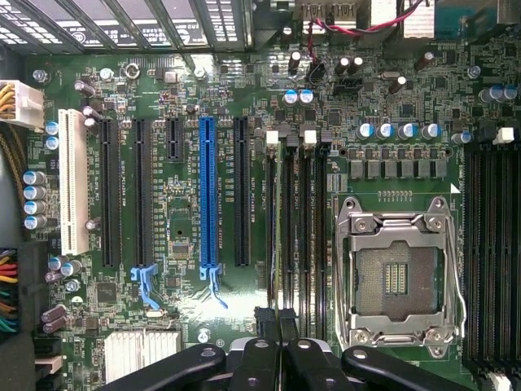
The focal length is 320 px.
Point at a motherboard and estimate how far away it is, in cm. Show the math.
Location: (230, 187)
Endpoints: (36, 213), (464, 211)
Size in the image = √((464 − 36)² + (213 − 211)²) = 428 px
True size ≈ 26.9 cm
Depth = focal length × true size ÷ size in the image = 320 × 26.9 ÷ 428 = 20.1 cm
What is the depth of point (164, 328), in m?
0.203
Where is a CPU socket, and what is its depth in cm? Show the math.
Location: (399, 297)
Endpoints: (400, 213), (400, 345)
Size in the image = 345 − 213 = 132 px
True size ≈ 8.3 cm
Depth = focal length × true size ÷ size in the image = 320 × 8.3 ÷ 132 = 20.1 cm
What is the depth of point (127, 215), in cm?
20.1
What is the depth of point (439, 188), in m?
0.201
